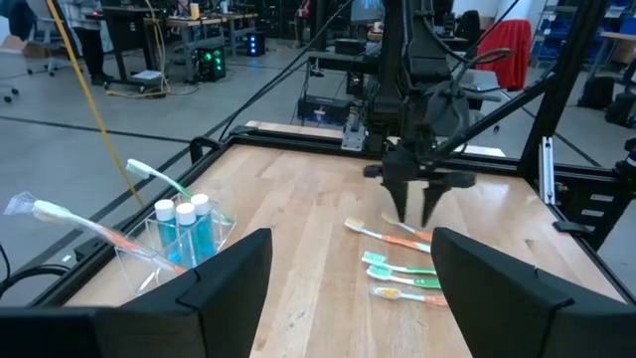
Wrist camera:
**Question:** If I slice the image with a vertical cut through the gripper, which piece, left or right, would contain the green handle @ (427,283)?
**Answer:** right

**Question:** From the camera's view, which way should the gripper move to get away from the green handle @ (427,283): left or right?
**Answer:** left

